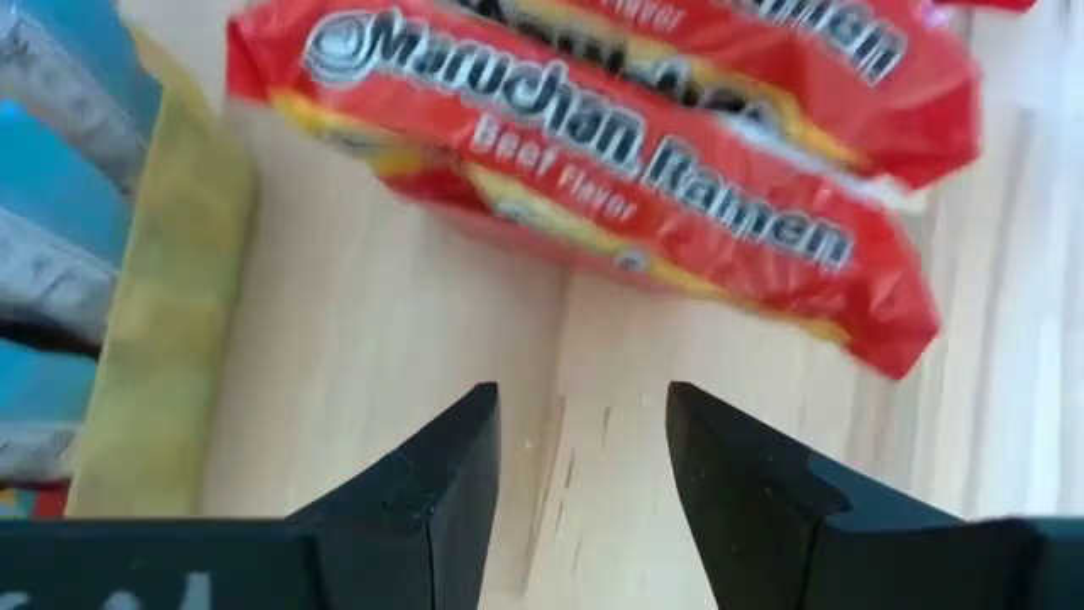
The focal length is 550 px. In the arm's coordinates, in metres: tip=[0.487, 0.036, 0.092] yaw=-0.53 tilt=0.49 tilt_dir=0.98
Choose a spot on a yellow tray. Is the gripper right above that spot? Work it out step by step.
Yellow tray: pixel (168, 305)
Spot straight below the gripper: (557, 392)
Offset right in the picture ~ -0.114 m
Offset up in the picture ~ 0.025 m
Picture right, in the arm's axes = (cos(yaw), sin(yaw)) = (cos(-0.53), sin(-0.53)) = (0.863, -0.506)
Picture up, in the arm's axes = (-sin(yaw), cos(yaw)) = (0.506, 0.863)
Move = offset right * picture right + offset up * picture up = -0.114 * (0.863, -0.506) + 0.025 * (0.506, 0.863) = (-0.086, 0.079) m
Goal = tip + move = (0.487, 0.036) + (-0.086, 0.079) = (0.401, 0.115) m
Distance to move = sqrt((-0.086)**2 + 0.079**2) = 0.117 m
Lined up (within 0.02 m)? 0.117 >= 0.02, so no
